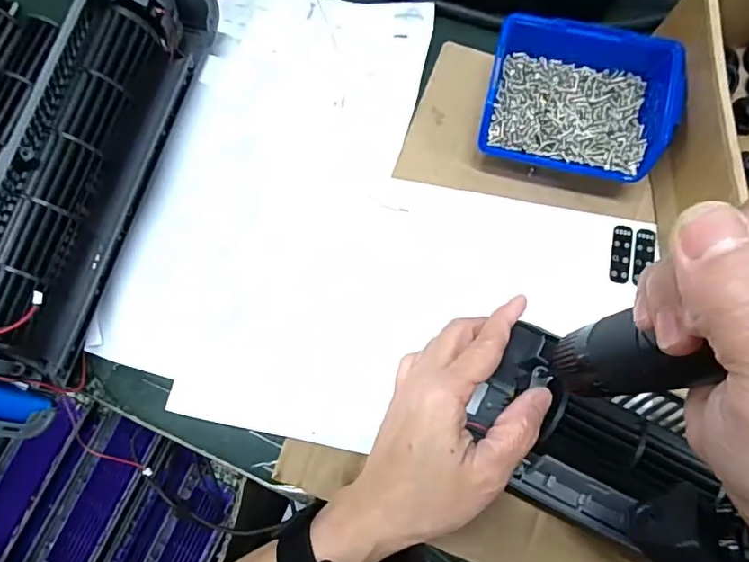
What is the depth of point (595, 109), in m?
0.310
